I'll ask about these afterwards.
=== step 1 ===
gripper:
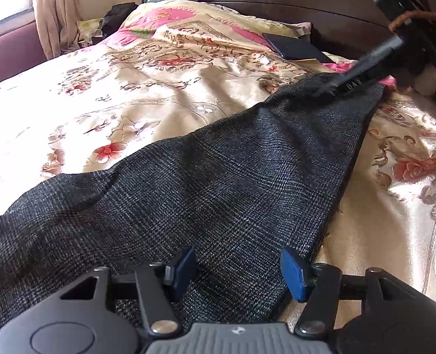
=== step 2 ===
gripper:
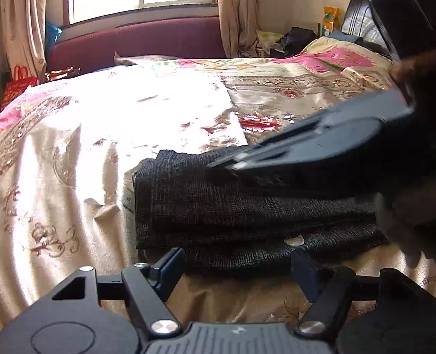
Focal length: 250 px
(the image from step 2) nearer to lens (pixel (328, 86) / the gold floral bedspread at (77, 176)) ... The gold floral bedspread at (77, 176)
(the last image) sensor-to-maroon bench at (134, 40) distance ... 74.4 in
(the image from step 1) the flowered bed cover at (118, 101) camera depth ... 16.1 in
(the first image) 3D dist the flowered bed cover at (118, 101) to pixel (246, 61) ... 12.8 in
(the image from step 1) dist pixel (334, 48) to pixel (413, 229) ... 30.9 in
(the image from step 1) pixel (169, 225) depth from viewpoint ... 6.9 in
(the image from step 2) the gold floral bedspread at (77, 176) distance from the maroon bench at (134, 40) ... 80.0 in
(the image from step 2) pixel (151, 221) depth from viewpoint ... 8.7 in
